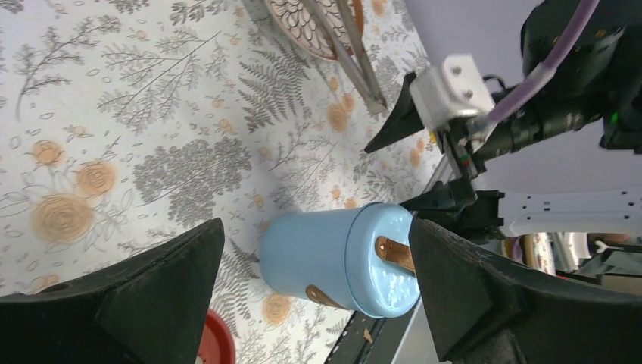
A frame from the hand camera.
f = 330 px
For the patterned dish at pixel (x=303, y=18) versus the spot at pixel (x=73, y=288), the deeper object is the patterned dish at pixel (x=303, y=18).
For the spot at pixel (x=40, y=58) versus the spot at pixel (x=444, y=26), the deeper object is the spot at pixel (x=444, y=26).
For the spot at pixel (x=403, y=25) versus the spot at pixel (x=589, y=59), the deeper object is the spot at pixel (x=403, y=25).
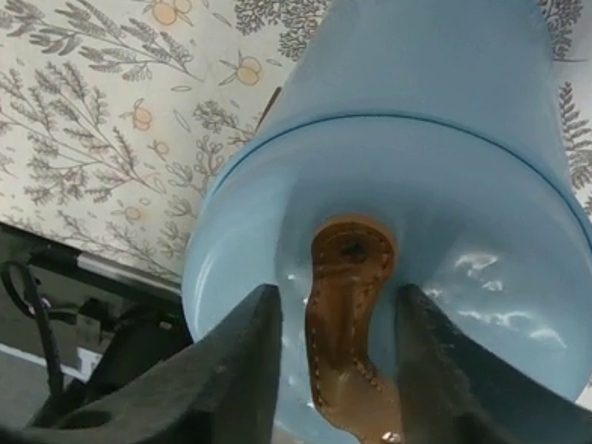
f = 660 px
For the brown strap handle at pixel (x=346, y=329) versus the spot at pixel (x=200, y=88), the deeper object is the spot at pixel (x=200, y=88).
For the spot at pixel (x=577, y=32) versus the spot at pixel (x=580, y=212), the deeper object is the spot at pixel (x=577, y=32).
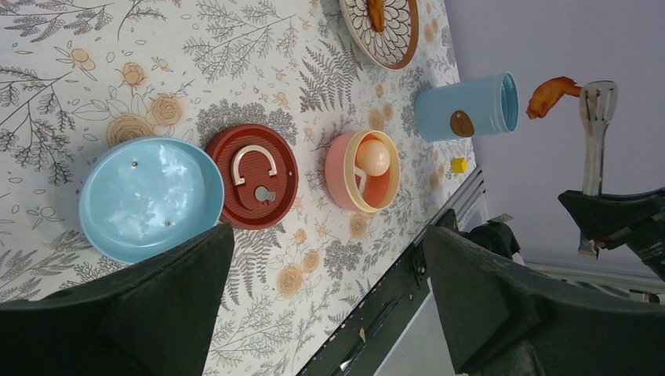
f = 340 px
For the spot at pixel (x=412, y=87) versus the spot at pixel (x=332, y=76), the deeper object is the spot at pixel (x=412, y=87).
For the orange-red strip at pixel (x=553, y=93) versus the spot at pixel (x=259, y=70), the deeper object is the orange-red strip at pixel (x=553, y=93).
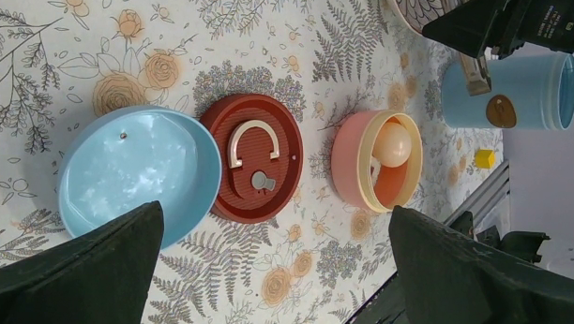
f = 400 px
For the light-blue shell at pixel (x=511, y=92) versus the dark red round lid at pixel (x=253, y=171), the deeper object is the light-blue shell.
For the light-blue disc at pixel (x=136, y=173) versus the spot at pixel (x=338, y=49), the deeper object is the spot at pixel (x=338, y=49).
